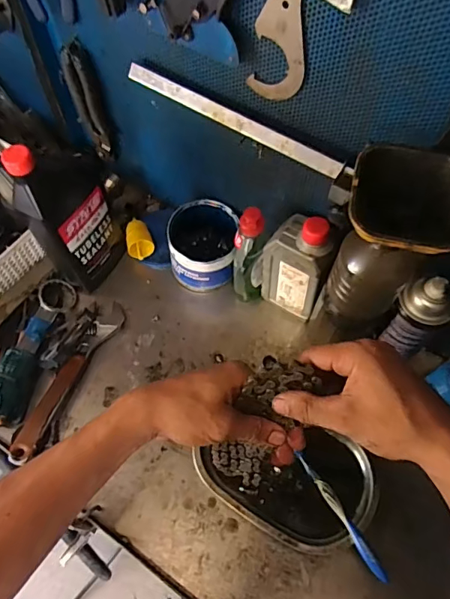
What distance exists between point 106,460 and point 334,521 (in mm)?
292

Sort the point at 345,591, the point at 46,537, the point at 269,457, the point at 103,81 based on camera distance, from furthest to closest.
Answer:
the point at 103,81, the point at 345,591, the point at 269,457, the point at 46,537

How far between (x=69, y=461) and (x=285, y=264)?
13.36 inches

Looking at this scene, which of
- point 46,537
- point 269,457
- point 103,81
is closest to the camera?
point 46,537

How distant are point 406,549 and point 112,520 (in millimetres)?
337

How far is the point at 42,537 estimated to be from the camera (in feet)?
1.150

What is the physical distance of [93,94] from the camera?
25.09 inches

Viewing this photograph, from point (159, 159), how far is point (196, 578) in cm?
56.0

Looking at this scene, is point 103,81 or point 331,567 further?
point 103,81

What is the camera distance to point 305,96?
0.452 m

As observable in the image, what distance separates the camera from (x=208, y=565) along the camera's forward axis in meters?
0.517

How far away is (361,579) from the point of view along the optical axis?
51.1 centimetres

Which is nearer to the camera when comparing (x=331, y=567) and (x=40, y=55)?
(x=331, y=567)

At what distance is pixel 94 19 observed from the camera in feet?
1.777

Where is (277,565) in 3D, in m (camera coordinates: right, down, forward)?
(0.059, 0.300, 0.519)

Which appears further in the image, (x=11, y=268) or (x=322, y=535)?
(x=11, y=268)

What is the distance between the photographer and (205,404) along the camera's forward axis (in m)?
0.381

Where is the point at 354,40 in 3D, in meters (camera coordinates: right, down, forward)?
(0.110, -0.220, 0.391)

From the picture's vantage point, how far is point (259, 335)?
659 mm

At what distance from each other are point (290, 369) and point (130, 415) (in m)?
0.135

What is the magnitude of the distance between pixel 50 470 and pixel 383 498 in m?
0.379

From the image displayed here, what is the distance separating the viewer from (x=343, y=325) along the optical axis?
0.531 metres

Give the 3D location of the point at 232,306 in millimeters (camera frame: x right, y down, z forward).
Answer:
(11, 11, 712)
